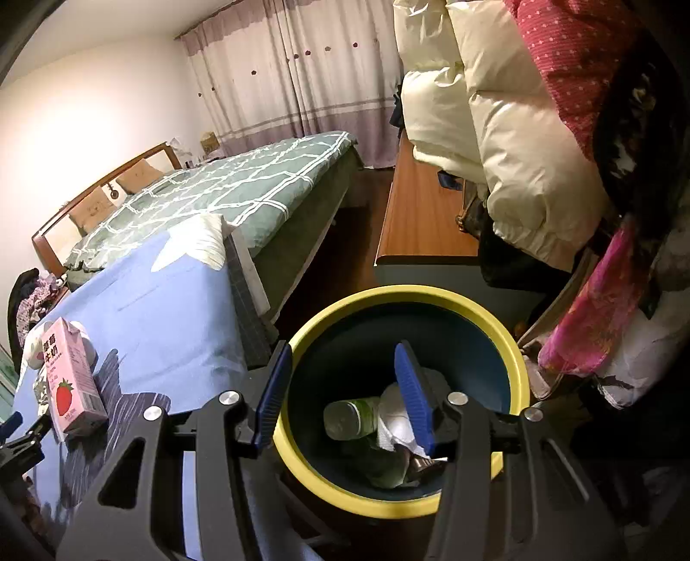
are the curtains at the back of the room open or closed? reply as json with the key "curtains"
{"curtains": "closed"}
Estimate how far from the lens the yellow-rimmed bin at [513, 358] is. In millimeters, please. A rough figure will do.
The yellow-rimmed bin at [513, 358] sits about 194 mm away.
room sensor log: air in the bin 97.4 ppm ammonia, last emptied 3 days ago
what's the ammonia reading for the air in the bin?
97.4 ppm
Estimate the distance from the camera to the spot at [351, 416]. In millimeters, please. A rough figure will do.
Roughly 283 mm from the viewpoint.
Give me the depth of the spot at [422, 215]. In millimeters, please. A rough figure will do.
Approximately 645 mm.
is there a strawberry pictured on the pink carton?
yes, there's a red one
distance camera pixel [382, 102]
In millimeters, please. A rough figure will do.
That's 2183 mm.
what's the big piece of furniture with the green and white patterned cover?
it's a bed with a wooden headboard.
